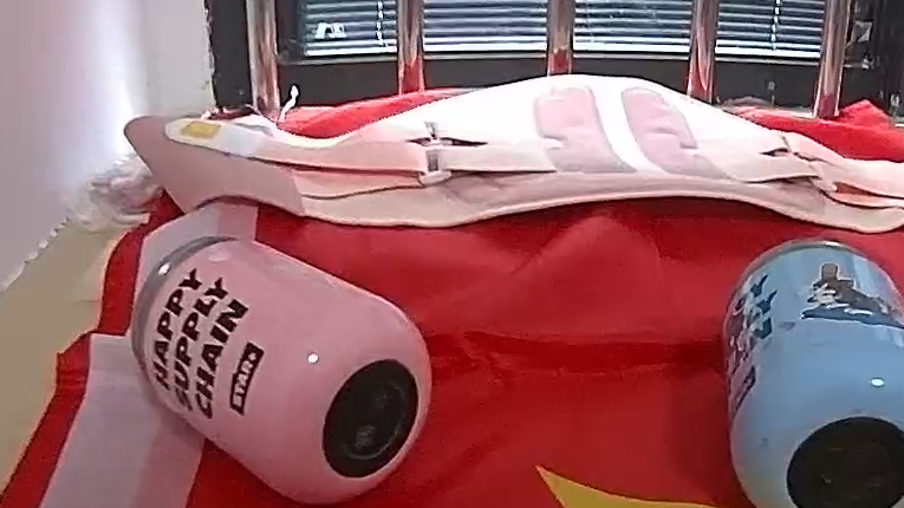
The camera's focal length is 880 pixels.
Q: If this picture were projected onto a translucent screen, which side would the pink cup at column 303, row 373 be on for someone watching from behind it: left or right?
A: right
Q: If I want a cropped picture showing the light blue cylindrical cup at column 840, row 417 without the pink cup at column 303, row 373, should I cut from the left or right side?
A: left
